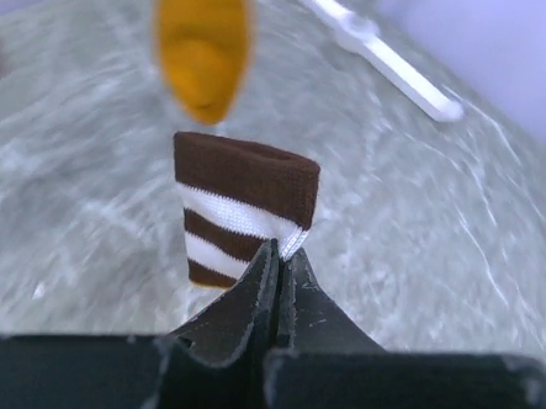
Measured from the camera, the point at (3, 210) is 0.439 metres away.
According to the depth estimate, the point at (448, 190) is 0.581 metres from the camera.
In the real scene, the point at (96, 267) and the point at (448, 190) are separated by 0.405 metres, point to point.
